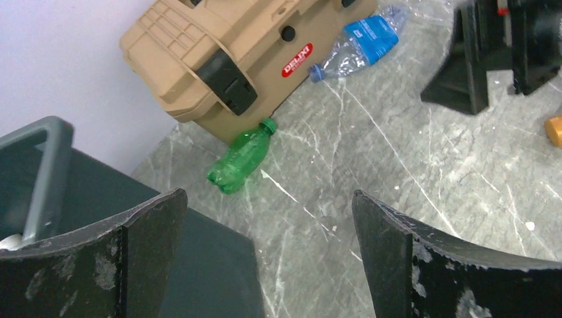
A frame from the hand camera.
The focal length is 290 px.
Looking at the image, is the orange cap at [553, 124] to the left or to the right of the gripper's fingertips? Right
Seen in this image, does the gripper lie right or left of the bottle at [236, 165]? Right
